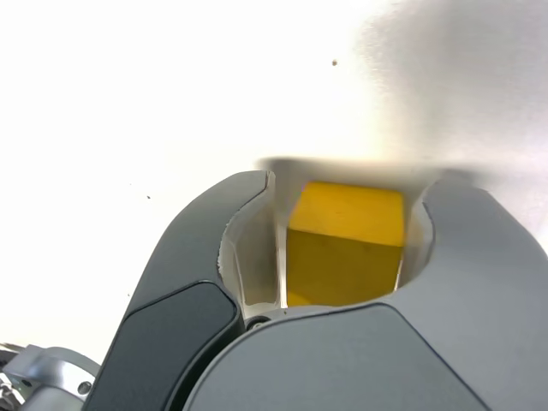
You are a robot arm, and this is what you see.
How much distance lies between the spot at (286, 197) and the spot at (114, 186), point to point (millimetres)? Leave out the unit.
98

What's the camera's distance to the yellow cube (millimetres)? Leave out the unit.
108

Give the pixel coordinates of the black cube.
black cube not visible

